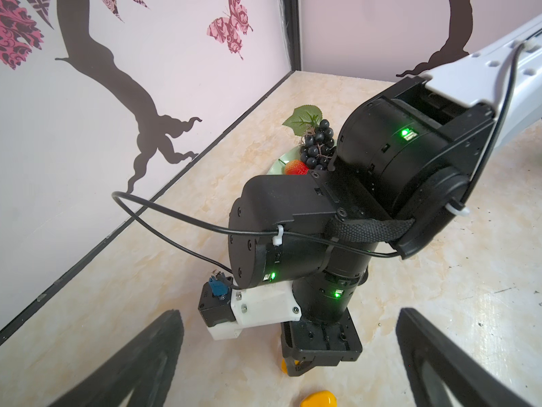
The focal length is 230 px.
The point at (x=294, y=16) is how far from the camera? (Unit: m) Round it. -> 0.76 metres, roughly.
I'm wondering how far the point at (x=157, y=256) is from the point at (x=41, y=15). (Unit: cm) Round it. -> Around 37 centimetres.
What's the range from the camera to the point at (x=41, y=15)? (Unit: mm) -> It's about 332 millimetres away.
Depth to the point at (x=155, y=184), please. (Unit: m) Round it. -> 0.55 metres or so.
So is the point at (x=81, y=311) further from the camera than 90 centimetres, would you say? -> Nope.
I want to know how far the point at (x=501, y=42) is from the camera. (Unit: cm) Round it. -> 14 centimetres or so.
